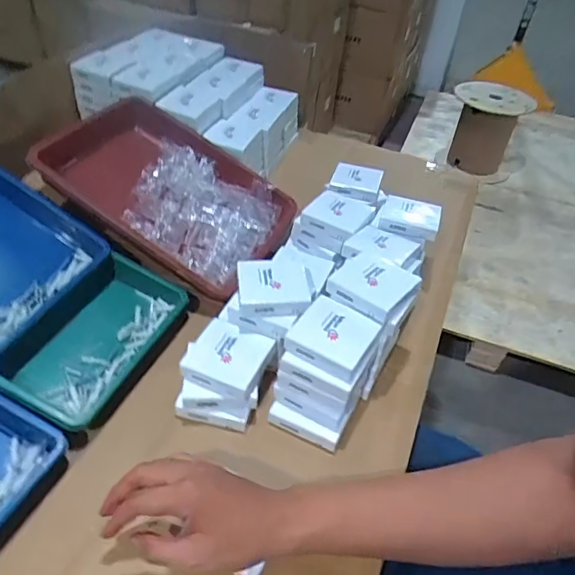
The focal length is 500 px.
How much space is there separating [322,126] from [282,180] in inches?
46.76

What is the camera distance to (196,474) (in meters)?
0.429

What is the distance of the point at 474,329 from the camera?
161.8 cm

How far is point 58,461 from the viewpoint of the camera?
1.730ft

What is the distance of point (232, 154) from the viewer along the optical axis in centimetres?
85.0

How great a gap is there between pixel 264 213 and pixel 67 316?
34.8 centimetres

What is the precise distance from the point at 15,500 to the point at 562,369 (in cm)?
154.4

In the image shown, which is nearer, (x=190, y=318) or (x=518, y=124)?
(x=190, y=318)

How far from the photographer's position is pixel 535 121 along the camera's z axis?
242.2cm

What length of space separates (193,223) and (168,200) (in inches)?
2.19

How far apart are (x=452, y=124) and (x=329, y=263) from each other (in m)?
2.224

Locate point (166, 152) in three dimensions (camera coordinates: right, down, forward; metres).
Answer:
(-0.196, -0.219, 0.813)

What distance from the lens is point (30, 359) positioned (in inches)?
23.88

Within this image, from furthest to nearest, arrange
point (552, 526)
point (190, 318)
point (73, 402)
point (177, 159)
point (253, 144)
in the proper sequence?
point (253, 144) > point (177, 159) > point (190, 318) > point (73, 402) > point (552, 526)

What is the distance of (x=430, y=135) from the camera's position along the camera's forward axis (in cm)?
259.5

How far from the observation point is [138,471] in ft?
1.430

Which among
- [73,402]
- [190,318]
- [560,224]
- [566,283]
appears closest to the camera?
[73,402]

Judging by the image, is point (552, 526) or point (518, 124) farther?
point (518, 124)

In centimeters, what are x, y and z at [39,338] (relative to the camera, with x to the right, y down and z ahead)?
(-30.8, 6.3, 62.3)

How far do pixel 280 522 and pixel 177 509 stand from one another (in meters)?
0.084

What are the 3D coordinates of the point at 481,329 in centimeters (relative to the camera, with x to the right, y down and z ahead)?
(62.9, 13.5, 162.6)

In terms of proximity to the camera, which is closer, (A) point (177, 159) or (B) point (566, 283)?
(A) point (177, 159)

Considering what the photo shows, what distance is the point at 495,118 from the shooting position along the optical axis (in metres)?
2.117
